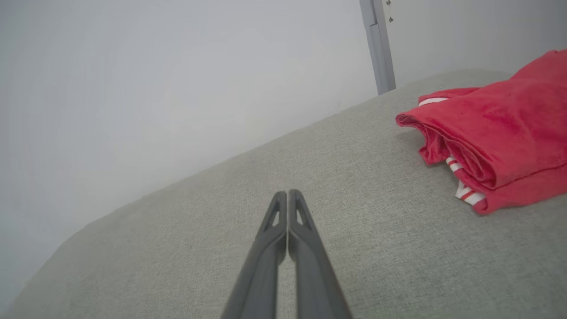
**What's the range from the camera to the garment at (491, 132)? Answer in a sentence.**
The range from the camera to the garment at (491, 132) is 0.183 m.

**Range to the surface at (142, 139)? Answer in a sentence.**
The surface at (142, 139) has a depth from the camera of 0.632 m.

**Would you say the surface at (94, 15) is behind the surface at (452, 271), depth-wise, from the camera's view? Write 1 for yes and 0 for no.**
1

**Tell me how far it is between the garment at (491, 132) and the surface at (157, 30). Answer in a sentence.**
The estimated distance from the surface at (157, 30) to the garment at (491, 132) is 0.634 m.

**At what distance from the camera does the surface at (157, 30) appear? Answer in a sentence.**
The distance from the camera to the surface at (157, 30) comes out to 0.499 m.

